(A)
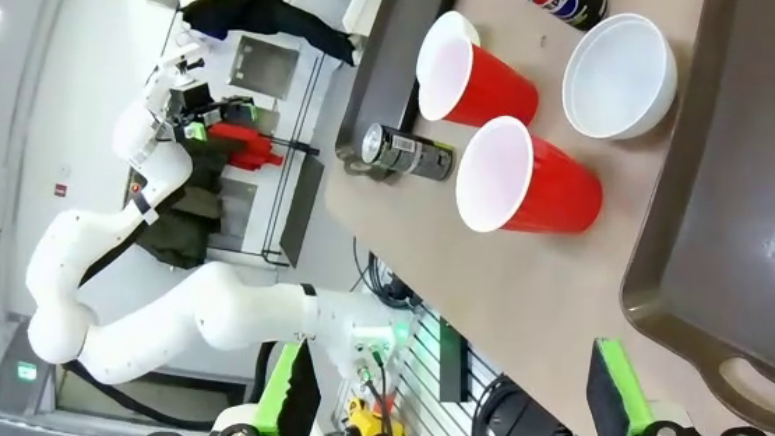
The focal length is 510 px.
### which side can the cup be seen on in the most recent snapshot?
Right

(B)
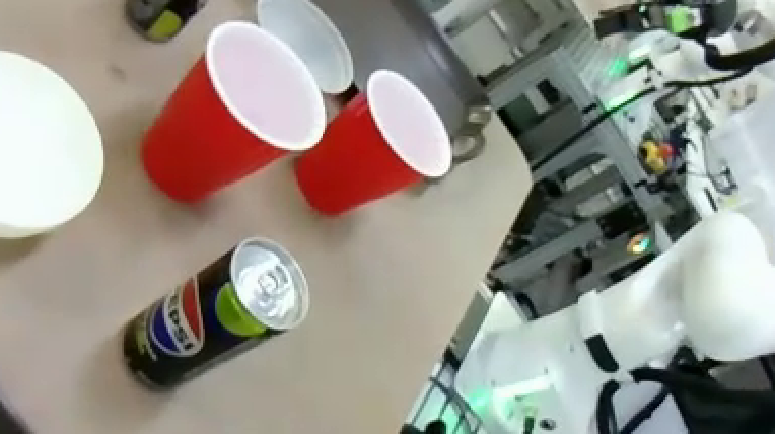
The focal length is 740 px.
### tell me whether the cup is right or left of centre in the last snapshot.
Left

